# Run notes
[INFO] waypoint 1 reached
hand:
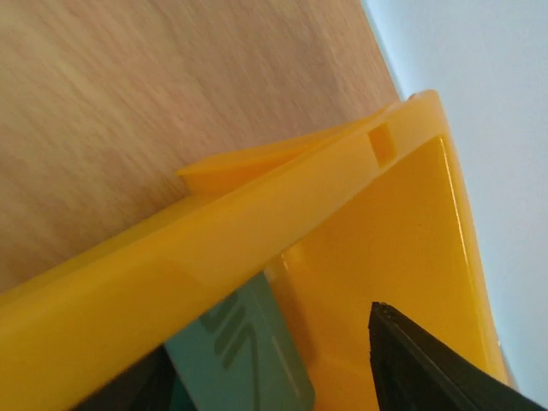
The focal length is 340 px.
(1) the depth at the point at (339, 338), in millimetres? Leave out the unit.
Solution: 146
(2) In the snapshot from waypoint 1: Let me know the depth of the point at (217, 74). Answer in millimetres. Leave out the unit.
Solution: 132
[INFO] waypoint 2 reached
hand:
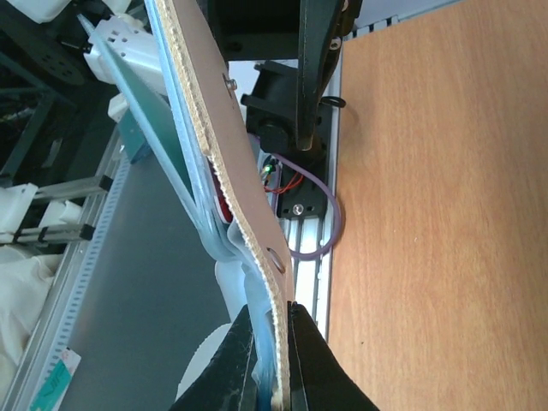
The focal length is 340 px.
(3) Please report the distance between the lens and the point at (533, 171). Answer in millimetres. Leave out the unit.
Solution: 343
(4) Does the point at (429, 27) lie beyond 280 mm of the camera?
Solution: Yep.
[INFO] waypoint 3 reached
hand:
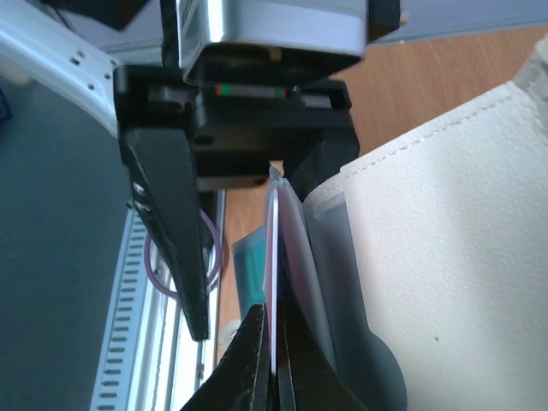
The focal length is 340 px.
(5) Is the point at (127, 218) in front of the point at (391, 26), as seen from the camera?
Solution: Nope.
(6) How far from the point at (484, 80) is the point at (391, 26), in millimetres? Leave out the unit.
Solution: 488
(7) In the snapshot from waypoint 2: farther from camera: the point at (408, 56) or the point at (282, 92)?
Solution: point at (408, 56)
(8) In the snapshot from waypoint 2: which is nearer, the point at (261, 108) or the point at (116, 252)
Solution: point at (261, 108)
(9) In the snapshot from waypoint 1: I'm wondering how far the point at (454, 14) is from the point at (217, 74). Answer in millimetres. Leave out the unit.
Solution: 165
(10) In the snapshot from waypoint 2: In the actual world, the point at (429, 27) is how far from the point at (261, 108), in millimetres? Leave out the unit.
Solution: 318
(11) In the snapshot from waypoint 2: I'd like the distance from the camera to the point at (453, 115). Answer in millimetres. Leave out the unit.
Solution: 415
